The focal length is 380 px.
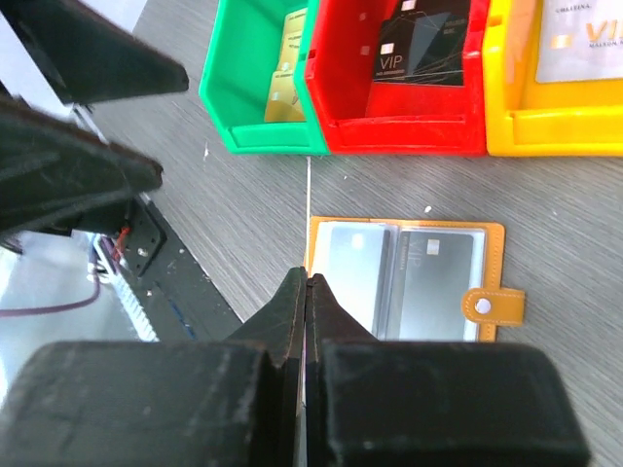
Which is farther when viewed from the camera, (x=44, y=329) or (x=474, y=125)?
(x=44, y=329)

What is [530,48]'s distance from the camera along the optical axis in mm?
246

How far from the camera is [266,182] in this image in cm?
38.3

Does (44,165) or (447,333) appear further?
(447,333)

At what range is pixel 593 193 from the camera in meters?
0.227

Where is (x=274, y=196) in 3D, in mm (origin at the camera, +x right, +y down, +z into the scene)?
(-37, -36, 373)

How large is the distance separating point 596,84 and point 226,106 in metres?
0.284

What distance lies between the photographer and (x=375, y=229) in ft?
0.974

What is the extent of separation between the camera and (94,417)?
0.100 feet

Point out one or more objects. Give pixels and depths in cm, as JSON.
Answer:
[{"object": "red bin", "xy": [389, 131], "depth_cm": 26.5}]

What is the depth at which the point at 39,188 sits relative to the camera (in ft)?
0.465

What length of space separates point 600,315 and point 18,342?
2.677 feet

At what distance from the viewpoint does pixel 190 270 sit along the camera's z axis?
0.428m

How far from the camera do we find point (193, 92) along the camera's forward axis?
0.481m

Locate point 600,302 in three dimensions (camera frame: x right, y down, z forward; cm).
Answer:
(16.6, 4.0, 21.7)

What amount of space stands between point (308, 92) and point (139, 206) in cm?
32.2

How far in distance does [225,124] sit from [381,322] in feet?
0.743

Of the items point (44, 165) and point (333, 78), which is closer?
point (44, 165)
